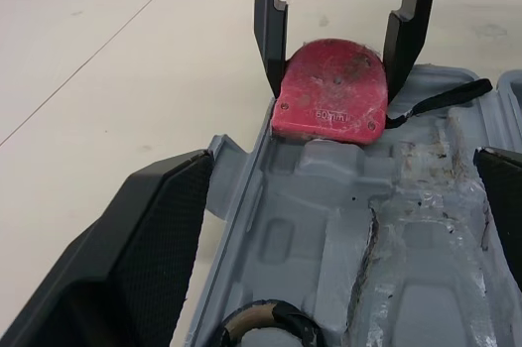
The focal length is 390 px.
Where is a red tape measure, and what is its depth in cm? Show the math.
Pixel: (330, 97)
Opposite edges: (281, 85), (388, 95)
Size in pixels = sqrt((388 - 281)^2 + (95 - 85)^2) = 107 px
Real size: about 5.6 cm
Depth = focal length * real size / size in pixels = 390 * 5.6 / 107 = 20.4 cm
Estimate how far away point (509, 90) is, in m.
0.22
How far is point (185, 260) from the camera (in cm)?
8.1
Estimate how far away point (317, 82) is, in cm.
20.6
